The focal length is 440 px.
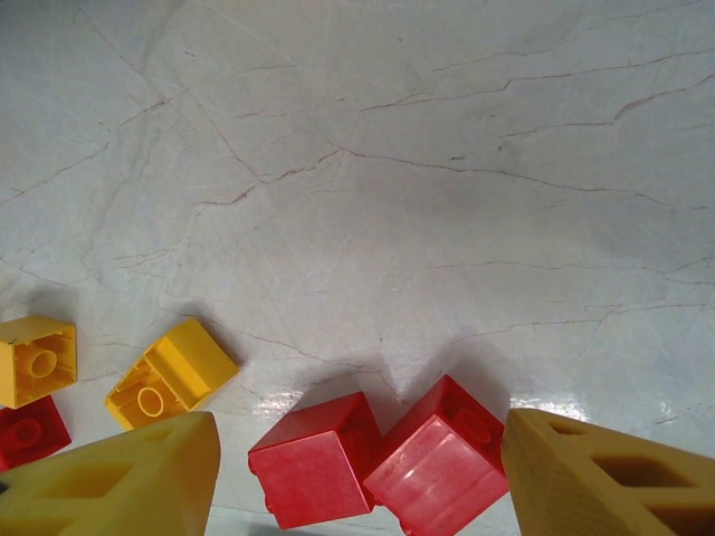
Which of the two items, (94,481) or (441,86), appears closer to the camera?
(94,481)

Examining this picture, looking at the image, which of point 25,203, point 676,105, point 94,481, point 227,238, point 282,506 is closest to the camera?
point 94,481

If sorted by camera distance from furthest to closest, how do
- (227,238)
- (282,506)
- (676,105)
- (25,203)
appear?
(25,203) > (227,238) > (282,506) > (676,105)

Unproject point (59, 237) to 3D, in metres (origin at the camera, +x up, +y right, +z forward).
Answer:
(0.016, -0.143, 0.213)

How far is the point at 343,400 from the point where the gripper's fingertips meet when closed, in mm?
82

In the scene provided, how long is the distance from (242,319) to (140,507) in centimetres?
12.8

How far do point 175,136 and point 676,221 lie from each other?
186mm

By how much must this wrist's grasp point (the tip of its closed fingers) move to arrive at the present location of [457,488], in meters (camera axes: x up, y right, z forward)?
(-0.033, 0.031, 0.042)

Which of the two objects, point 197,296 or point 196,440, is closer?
point 196,440

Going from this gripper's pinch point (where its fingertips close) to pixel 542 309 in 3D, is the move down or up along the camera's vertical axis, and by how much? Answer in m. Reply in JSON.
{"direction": "up", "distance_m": 0.021}

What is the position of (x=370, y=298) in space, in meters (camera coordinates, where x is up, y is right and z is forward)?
(-0.011, 0.007, 0.169)

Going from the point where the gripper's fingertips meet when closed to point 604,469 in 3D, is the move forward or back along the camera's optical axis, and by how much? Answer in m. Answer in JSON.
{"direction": "back", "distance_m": 0.023}

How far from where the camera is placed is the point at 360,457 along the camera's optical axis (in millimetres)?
153

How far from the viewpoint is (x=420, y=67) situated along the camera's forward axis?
15.0 centimetres

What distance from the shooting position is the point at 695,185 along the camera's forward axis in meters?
0.131

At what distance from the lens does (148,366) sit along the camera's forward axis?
0.602 feet

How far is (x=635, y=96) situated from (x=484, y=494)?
5.11 inches

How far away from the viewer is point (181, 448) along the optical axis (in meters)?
0.076

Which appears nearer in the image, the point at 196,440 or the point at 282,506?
the point at 196,440

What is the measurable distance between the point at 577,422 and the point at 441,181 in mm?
94

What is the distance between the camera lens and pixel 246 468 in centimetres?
19.9

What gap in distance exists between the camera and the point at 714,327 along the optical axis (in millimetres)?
135

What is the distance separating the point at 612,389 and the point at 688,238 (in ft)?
0.177

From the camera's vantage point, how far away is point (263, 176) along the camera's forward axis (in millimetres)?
175

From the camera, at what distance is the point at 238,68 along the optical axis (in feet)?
0.562

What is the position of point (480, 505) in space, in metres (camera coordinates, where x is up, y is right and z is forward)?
(-0.072, 0.040, 0.134)

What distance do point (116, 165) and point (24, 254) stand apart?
7.8 centimetres
